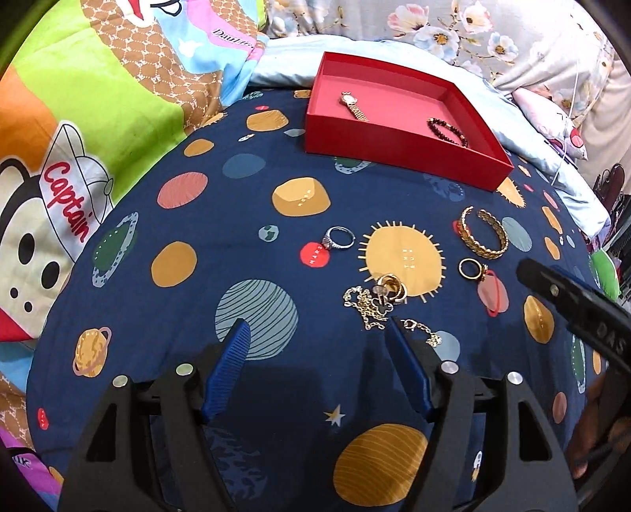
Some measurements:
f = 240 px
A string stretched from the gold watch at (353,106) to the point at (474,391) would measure 13 inches.
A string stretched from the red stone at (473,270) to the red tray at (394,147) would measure 5 inches.
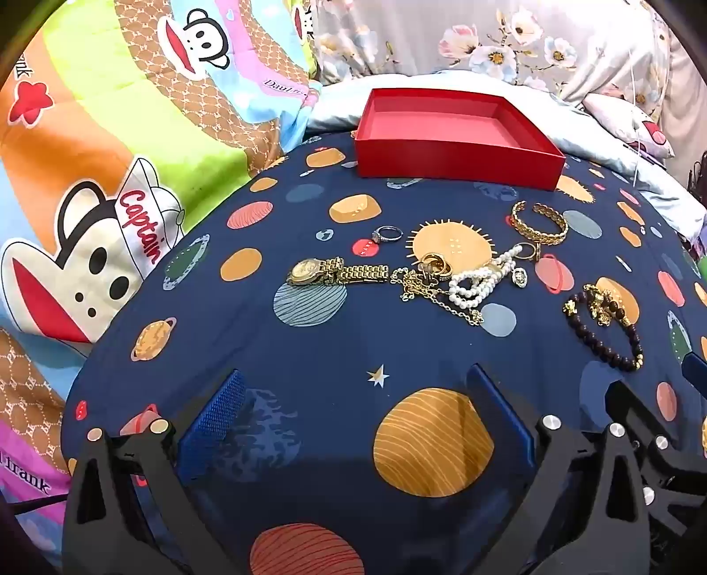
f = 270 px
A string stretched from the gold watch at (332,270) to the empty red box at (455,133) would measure 13 inches.
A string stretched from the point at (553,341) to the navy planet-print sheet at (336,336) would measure 5 inches.
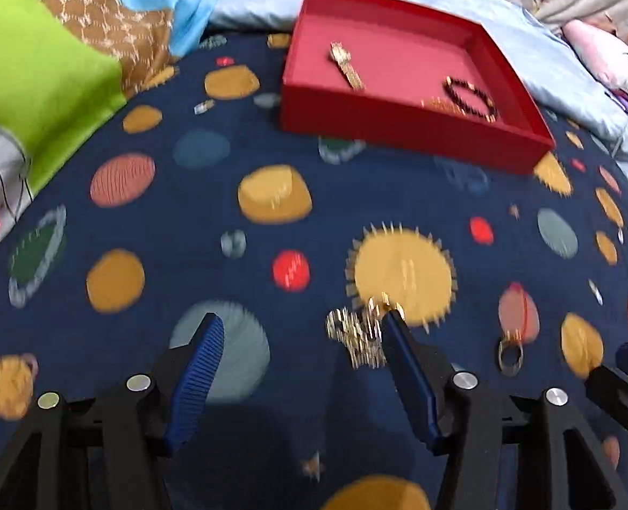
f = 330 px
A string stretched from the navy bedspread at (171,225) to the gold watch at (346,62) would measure 10 inches.
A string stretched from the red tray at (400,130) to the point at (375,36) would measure 8 inches.
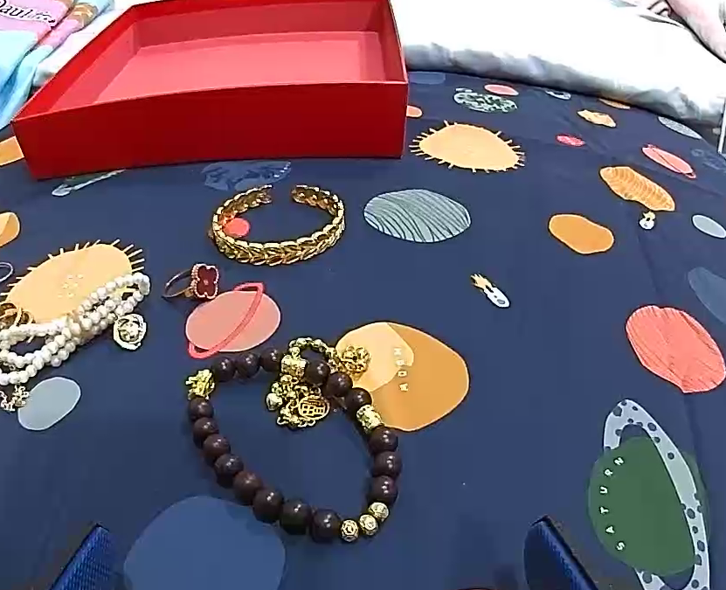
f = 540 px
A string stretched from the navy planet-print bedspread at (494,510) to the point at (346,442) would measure 2 inches.
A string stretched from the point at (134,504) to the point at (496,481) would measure 4 inches.
